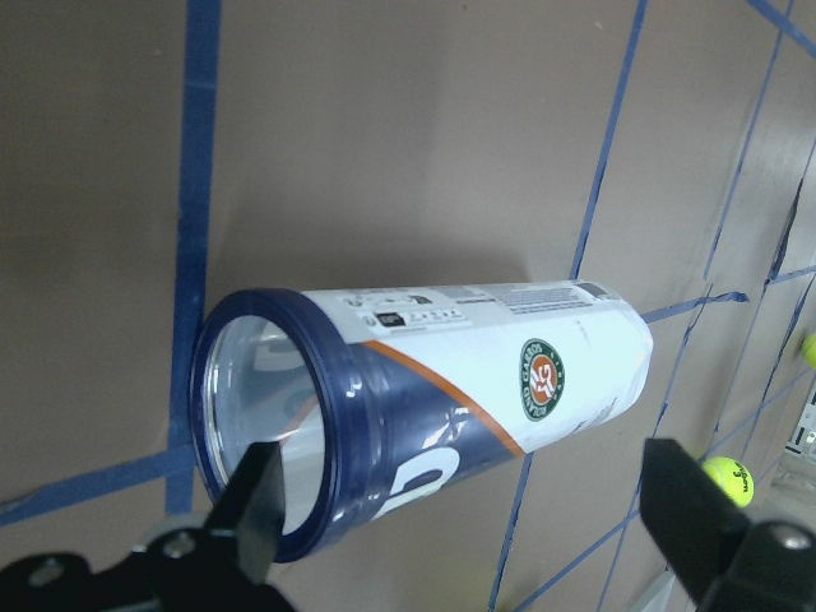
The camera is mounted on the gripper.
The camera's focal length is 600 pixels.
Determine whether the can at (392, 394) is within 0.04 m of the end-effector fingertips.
Yes
